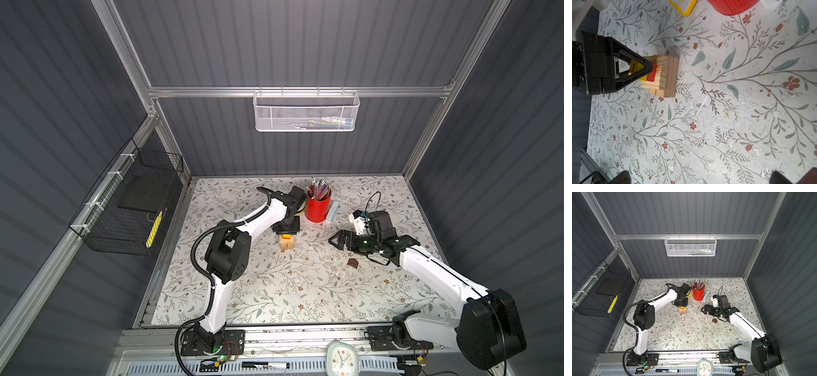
**How far does the hand need to go straight ahead to be even with the yellow cube @ 642,77 in millimetres? Number only.**
173

**What would it take, sideways and vertically, for the arm to point at the yellow cube @ 642,77 in millimetres? Number only. Positive means right and up.**
-99, 7

